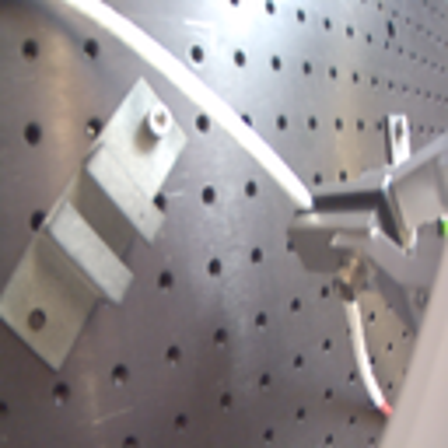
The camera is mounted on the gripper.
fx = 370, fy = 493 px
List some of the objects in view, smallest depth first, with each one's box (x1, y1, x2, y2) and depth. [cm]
1. metal bracket: [0, 80, 186, 371]; 10.6 cm
2. silver screw: [147, 102, 172, 140]; 14.5 cm
3. metal bracket: [385, 116, 410, 164]; 25.9 cm

